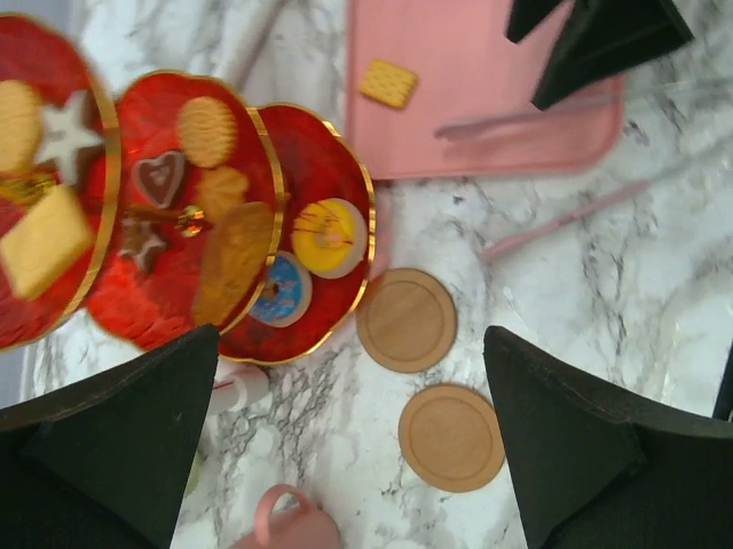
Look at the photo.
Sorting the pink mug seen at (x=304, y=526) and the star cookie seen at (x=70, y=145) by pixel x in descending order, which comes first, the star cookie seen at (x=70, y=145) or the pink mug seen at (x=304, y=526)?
The pink mug.
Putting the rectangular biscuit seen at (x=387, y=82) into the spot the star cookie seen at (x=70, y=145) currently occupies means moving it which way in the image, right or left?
Left.
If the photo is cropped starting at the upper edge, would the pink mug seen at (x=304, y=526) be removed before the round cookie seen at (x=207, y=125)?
No.
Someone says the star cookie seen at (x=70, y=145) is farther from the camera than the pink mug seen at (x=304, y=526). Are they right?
No.
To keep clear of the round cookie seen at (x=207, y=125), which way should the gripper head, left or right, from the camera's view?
Right.
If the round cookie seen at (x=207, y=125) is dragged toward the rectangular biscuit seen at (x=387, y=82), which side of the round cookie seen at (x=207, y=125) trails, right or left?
Left.
